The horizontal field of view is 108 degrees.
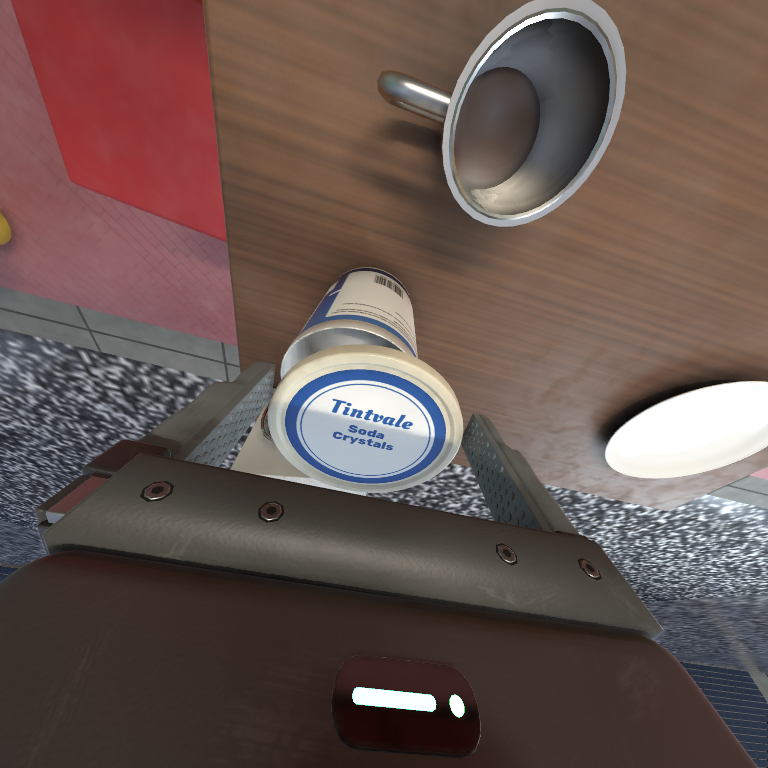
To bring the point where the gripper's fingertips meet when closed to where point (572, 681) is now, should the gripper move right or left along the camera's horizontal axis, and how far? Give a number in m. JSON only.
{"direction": "right", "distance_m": 0.034}

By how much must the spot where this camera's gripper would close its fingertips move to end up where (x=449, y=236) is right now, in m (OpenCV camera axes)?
(0.063, -0.142, 0.094)

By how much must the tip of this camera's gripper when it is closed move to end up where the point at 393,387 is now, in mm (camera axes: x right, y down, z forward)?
(10, -10, -15)

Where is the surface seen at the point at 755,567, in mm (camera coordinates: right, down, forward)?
(3382, 1671, 2527)

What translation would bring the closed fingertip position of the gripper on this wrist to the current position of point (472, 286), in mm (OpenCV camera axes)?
(93, -108, 122)

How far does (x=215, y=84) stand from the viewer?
0.635ft

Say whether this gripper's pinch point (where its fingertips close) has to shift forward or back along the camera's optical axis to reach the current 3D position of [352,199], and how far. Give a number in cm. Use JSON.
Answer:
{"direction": "forward", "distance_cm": 8.1}

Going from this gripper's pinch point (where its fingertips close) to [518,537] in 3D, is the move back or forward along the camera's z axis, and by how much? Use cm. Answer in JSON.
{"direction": "back", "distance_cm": 8.7}

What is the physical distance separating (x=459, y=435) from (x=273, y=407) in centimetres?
10.2

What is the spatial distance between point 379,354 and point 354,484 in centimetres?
10.3

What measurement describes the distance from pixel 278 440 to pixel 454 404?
4.03 inches

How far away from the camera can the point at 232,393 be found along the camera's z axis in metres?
0.11

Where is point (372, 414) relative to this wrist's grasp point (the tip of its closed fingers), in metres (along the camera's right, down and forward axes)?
(-0.001, 0.005, -0.003)

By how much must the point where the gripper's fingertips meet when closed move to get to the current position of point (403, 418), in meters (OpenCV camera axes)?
(0.016, 0.007, -0.003)

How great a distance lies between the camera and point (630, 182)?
21.3 cm

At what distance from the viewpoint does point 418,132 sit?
202 mm

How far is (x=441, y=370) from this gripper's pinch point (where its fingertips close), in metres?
0.21

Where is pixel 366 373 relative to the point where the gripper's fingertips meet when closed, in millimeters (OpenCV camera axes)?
(-3, -17, -19)

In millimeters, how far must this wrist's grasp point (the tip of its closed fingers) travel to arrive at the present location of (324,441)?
39

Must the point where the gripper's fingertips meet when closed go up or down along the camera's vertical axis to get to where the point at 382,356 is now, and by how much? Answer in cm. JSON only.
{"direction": "up", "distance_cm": 2.4}
